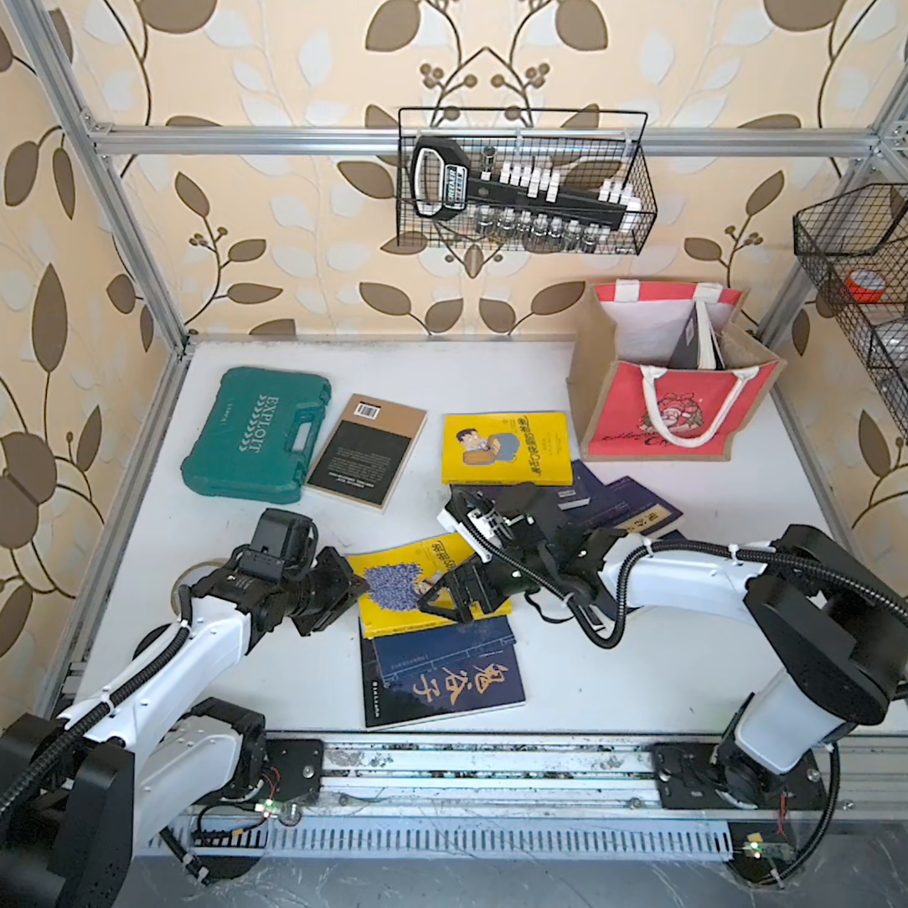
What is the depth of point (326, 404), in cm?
109.3
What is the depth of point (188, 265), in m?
1.128
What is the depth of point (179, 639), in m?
0.539
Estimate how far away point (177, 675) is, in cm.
50.4
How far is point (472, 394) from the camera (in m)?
1.127
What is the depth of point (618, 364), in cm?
86.8
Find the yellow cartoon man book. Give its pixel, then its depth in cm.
(478, 448), 102.4 cm
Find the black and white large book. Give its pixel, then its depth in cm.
(701, 348), 92.3 cm
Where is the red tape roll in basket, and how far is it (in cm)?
(865, 286), 81.3 cm
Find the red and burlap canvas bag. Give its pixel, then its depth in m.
(668, 370), 0.866 m
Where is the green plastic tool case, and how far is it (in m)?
(257, 440), 1.008 m
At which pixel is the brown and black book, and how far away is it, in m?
(363, 463), 1.023 m
